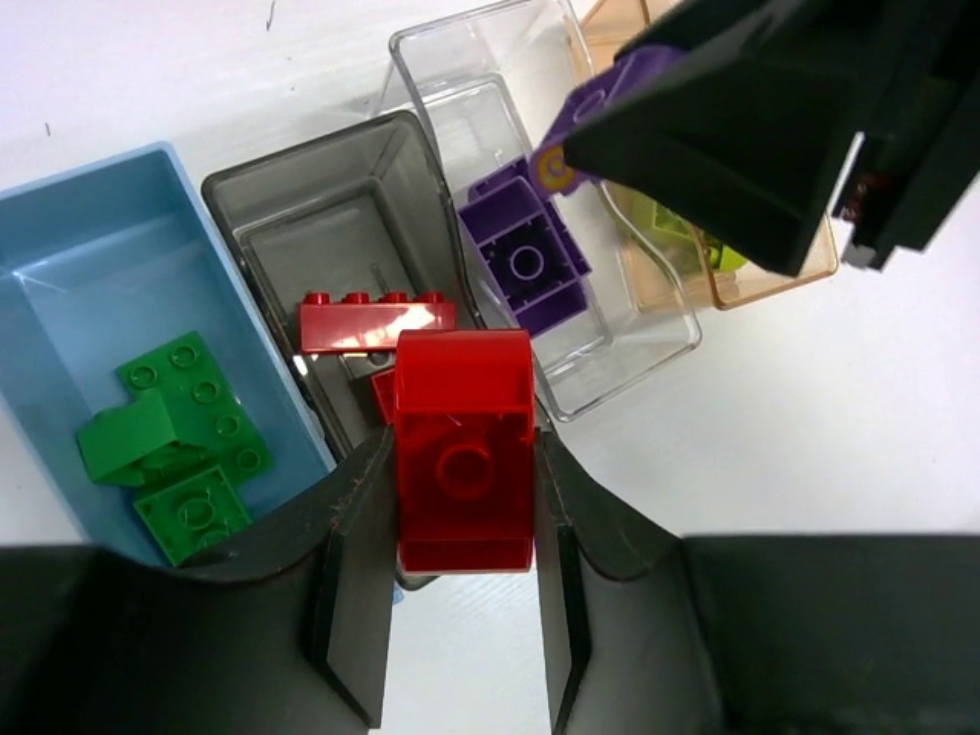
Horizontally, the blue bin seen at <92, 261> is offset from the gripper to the left.
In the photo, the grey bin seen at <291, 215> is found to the left of the gripper.
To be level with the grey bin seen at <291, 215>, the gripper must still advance 139 mm.
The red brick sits 14 mm from the gripper's fingertips.
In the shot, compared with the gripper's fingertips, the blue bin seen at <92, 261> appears higher.
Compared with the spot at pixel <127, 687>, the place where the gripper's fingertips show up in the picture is higher.
